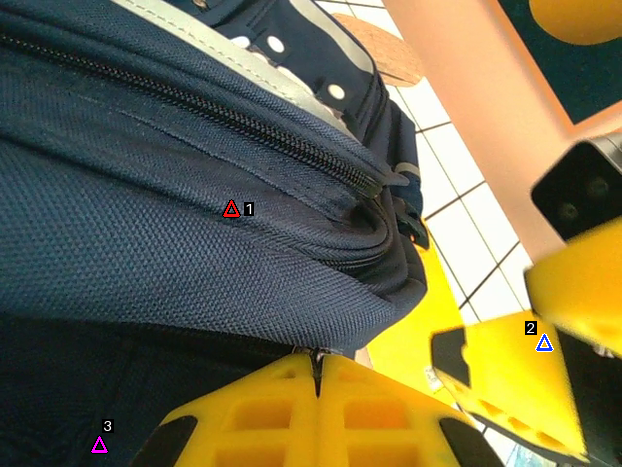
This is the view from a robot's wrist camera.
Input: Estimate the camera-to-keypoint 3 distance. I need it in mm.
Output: 94
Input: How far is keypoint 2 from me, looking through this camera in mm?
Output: 156
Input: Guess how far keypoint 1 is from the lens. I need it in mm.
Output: 80
